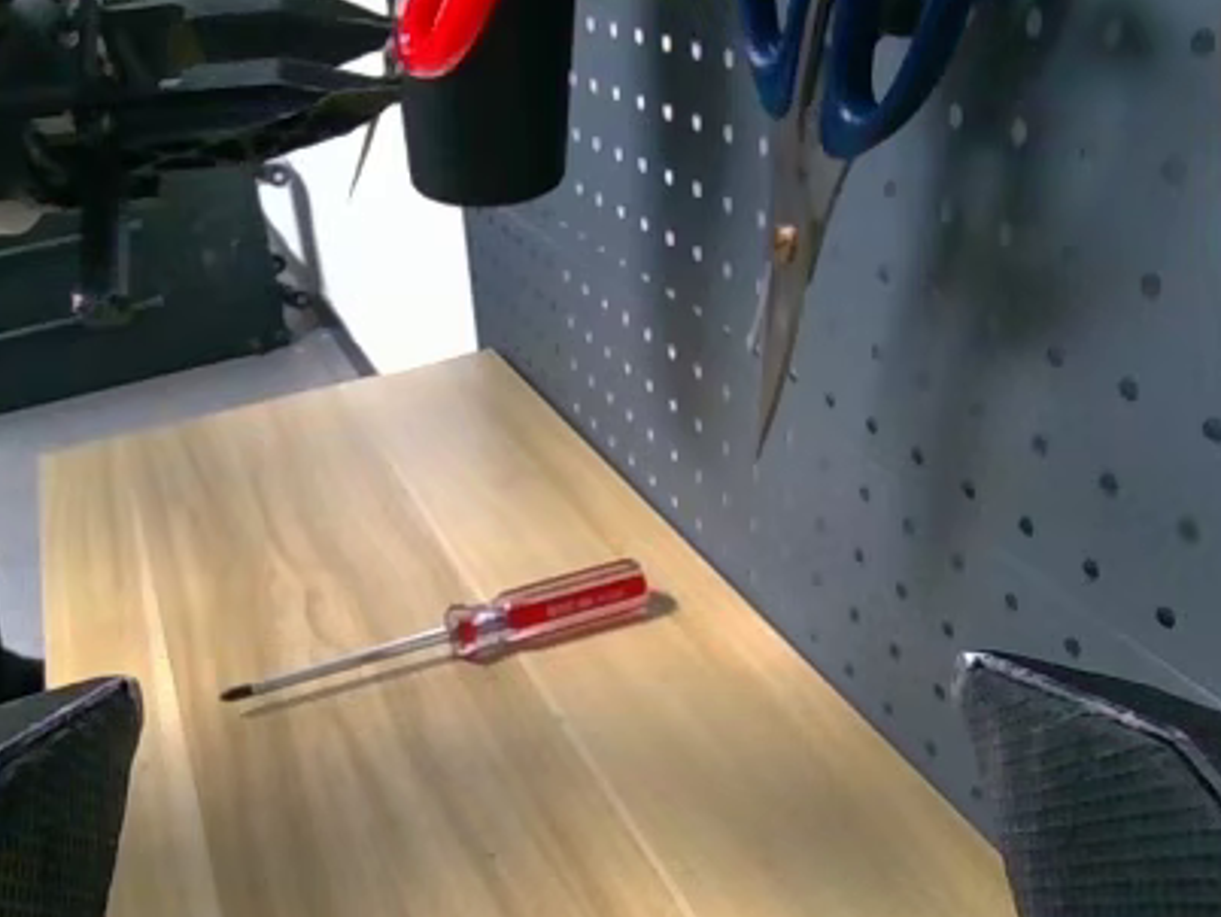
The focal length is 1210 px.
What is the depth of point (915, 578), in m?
0.369
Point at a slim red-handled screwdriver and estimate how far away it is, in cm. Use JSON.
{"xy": [612, 590], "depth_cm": 48.4}
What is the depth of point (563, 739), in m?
0.421
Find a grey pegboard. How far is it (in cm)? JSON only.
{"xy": [1037, 453], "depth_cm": 30.0}
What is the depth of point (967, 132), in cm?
28.6
